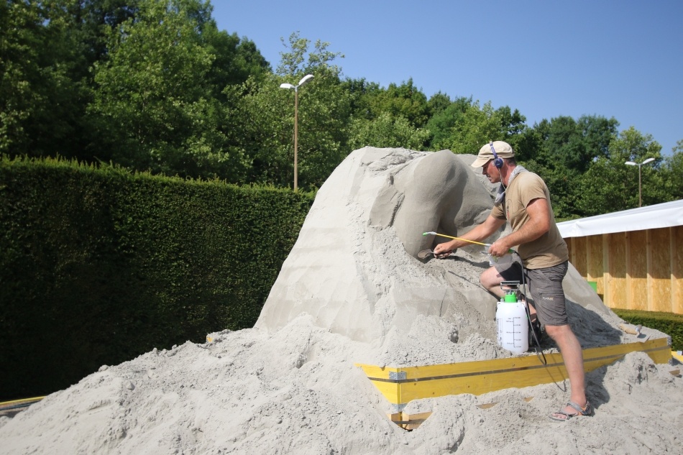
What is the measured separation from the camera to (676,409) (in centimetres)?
400

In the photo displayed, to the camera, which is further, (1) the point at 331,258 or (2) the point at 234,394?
(1) the point at 331,258

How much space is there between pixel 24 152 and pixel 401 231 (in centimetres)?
1289

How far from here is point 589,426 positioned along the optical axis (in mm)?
3502

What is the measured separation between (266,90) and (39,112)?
7942 millimetres

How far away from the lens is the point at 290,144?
1898 centimetres

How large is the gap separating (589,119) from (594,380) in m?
43.2

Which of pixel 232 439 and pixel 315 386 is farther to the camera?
pixel 315 386

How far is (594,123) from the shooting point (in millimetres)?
41688

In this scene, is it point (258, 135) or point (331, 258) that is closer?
point (331, 258)

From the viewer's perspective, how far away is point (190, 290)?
7633mm

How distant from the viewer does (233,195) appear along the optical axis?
828cm

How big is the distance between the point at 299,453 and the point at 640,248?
1183 centimetres

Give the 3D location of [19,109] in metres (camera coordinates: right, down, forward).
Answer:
(-8.20, -3.00, 13.59)

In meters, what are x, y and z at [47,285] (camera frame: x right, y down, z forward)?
(-3.38, 0.67, 6.14)

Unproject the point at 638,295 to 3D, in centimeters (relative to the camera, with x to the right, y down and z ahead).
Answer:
(694, 159, 1248)

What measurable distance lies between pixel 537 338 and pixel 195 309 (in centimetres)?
504

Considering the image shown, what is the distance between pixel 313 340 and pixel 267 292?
14.4ft

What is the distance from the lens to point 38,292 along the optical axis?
6.07 m

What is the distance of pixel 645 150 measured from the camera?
28.3 m

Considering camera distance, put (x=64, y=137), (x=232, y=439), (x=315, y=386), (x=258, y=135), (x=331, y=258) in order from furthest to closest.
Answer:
(x=258, y=135) → (x=64, y=137) → (x=331, y=258) → (x=315, y=386) → (x=232, y=439)

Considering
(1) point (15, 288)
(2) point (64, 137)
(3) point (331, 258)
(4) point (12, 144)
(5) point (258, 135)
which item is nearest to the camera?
(3) point (331, 258)

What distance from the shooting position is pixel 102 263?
6.68m
